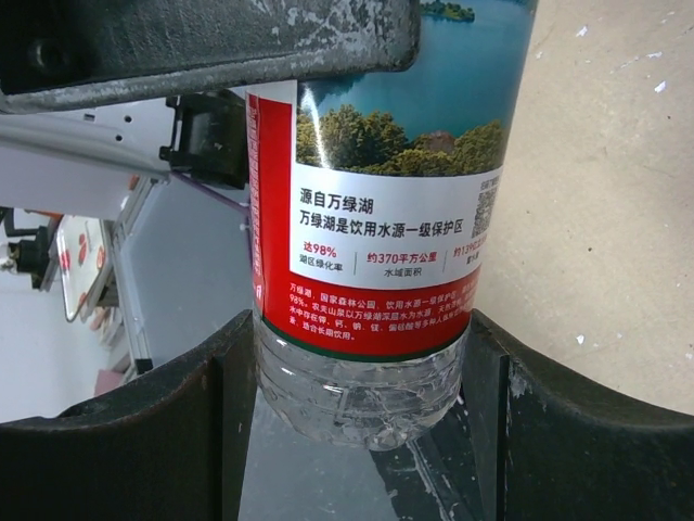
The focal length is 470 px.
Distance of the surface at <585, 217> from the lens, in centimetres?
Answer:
roughly 30.6 cm
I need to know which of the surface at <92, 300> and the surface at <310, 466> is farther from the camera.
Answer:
the surface at <92, 300>
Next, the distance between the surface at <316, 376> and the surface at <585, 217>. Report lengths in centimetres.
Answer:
roughly 26.3 cm
